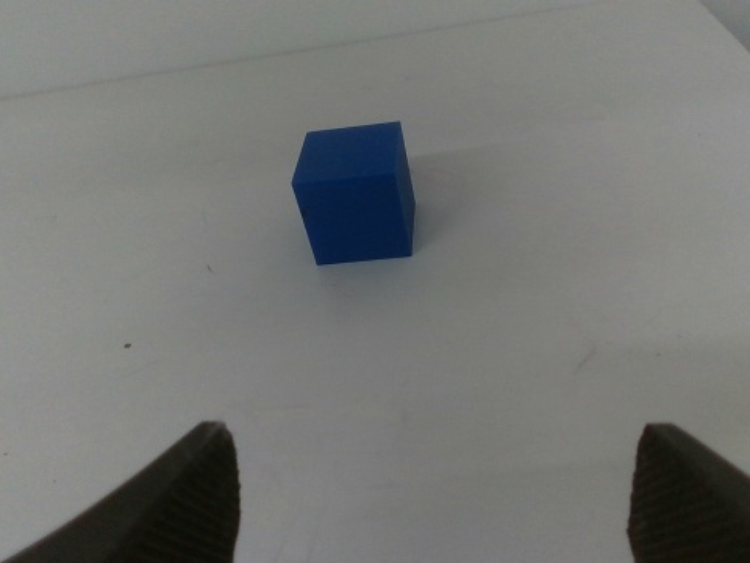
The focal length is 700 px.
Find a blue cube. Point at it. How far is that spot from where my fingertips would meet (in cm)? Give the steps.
Where the fingertips would meet: pixel (431, 475), depth ≈ 11.9 cm
Blue cube: pixel (352, 182), depth ≈ 33.2 cm
Forward = object depth - fingertip depth = 33.2 - 11.9 = 21.3 cm
Right of the fingertips ≈ -2.4 cm
Down from the fingertips ≈ -8.1 cm
Total distance = √(forward² + right² + down²) = √(21.3² + (-2.4)² + (-8.1)²) = 22.9 cm
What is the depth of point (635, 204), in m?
0.361
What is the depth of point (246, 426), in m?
0.289
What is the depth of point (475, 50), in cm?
55.4
